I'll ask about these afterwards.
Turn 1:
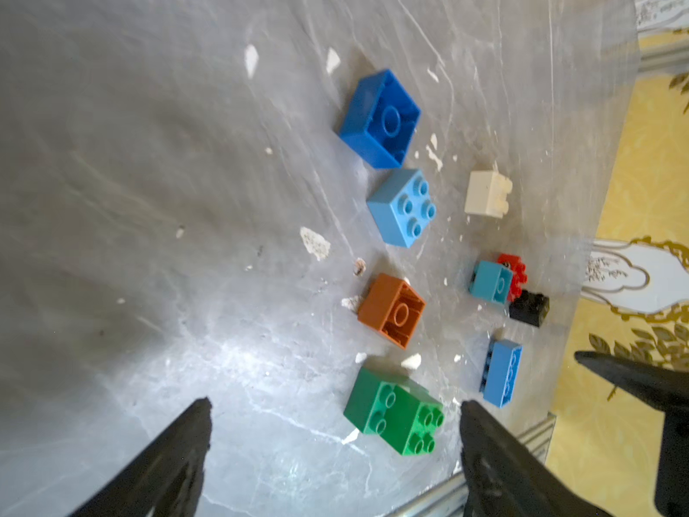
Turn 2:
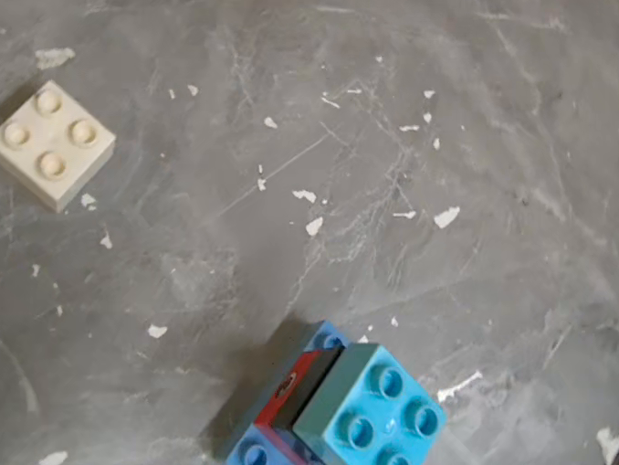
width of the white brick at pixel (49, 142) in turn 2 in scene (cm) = 3.6
